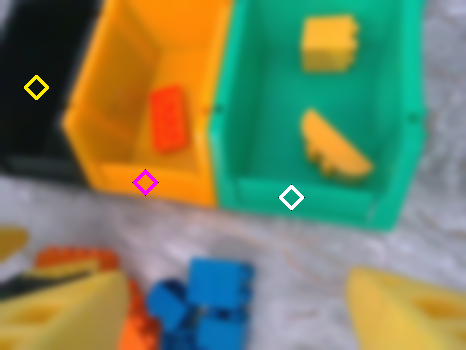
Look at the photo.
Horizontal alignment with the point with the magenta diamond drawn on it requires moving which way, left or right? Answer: left
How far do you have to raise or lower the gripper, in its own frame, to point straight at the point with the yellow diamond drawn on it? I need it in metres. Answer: up by 0.027
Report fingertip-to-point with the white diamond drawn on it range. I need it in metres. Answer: 0.108
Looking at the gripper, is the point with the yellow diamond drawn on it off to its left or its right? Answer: left
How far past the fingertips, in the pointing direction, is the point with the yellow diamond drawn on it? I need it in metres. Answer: 0.250
